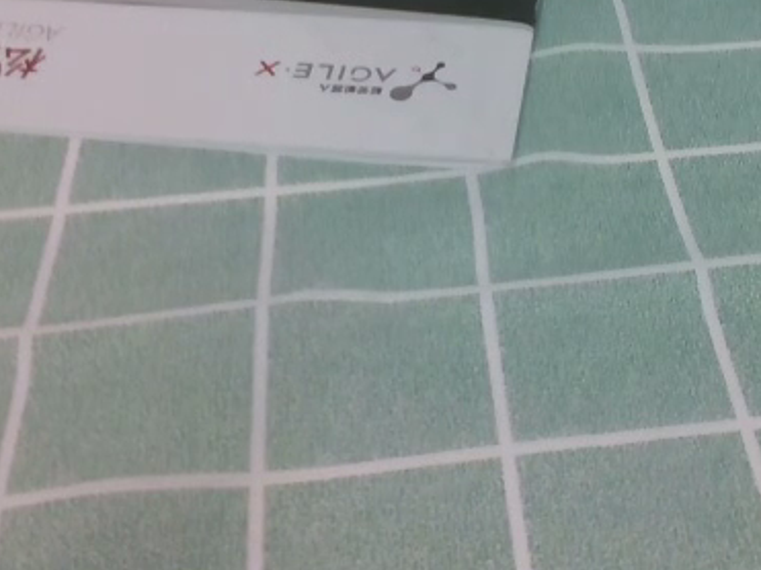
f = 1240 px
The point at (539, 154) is zero millimetres above the table.
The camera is two hundred fifteen millimetres above the table.
